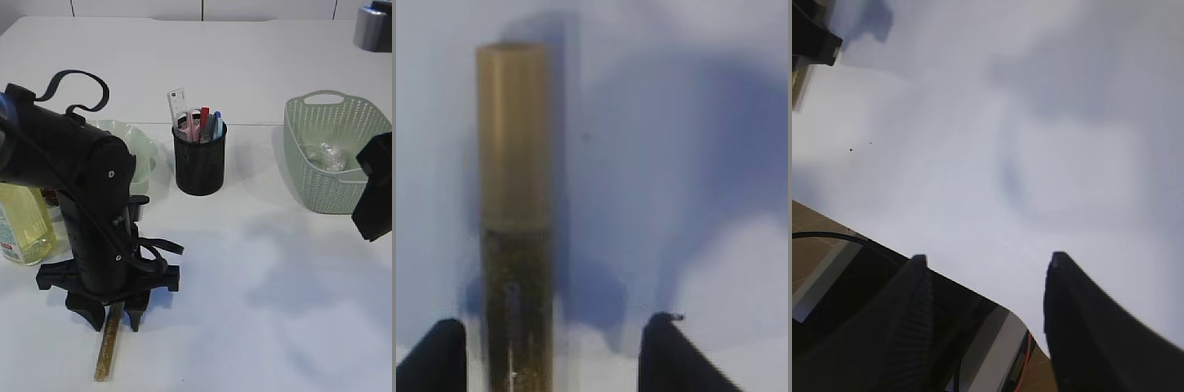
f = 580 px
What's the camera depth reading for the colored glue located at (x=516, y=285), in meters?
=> 0.110 metres.
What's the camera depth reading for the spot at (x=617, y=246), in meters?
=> 0.120 metres.
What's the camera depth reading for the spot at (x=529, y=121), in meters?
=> 0.101 metres.
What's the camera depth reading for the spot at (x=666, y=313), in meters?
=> 0.127 metres.
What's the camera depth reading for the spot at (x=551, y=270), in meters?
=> 0.116 metres.
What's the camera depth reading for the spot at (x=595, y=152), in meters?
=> 0.112 metres.
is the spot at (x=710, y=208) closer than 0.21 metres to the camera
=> Yes.
